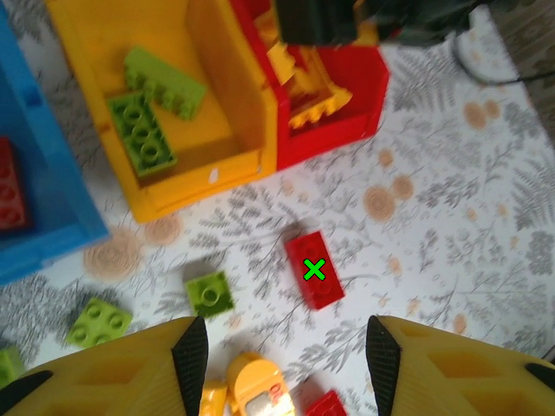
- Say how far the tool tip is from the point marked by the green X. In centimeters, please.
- ~20.7 centimetres
